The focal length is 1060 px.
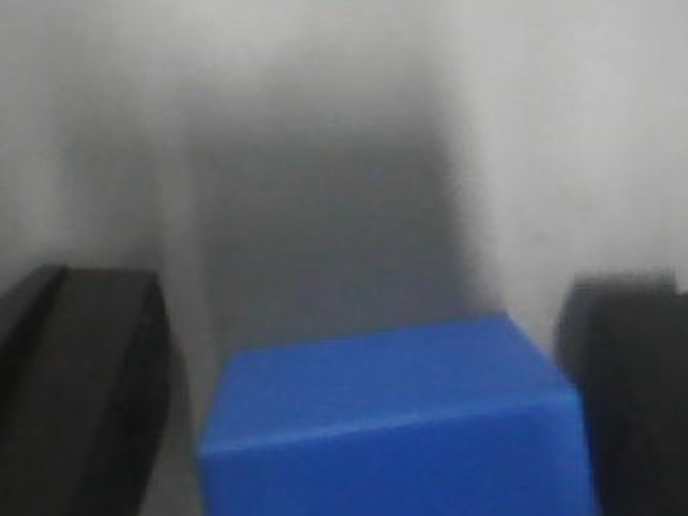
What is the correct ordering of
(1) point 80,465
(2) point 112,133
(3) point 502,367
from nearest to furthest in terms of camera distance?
(1) point 80,465, (3) point 502,367, (2) point 112,133

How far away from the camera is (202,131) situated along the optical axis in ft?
0.43

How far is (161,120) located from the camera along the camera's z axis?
0.13m

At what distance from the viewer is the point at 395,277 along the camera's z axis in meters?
0.13

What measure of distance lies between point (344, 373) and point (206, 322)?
26 mm

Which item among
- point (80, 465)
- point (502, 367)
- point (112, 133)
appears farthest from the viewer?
point (112, 133)

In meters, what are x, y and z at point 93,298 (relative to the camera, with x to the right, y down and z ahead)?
(-0.026, 0.004, 0.114)

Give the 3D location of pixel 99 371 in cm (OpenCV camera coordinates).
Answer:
(-2.3, 1.0, 10.2)

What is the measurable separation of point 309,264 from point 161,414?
2.5cm

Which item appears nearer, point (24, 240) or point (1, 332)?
point (1, 332)

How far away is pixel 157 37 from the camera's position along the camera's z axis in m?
0.13

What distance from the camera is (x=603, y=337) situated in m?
0.11

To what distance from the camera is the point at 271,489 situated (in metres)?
0.10

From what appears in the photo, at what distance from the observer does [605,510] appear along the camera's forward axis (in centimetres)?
11.2

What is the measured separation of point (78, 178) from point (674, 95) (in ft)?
0.24

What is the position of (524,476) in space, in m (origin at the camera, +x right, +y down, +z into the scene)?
(0.016, 0.020, 0.100)

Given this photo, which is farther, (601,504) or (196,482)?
(196,482)

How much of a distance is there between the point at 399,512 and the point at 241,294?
42 millimetres

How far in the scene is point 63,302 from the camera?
11.3 centimetres

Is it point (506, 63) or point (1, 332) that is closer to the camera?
point (1, 332)

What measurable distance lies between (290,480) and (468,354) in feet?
0.09

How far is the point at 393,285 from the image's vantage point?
0.436 feet
